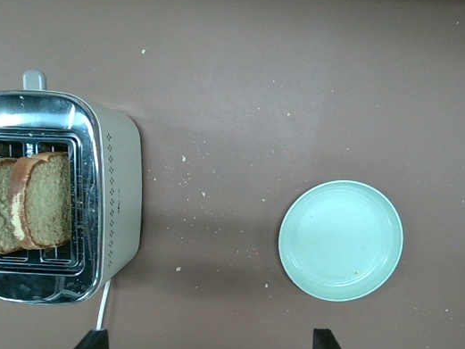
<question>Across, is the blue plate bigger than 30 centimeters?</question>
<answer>no</answer>
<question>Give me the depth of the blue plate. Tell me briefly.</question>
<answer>The blue plate is at a depth of 57.0 centimeters.</answer>
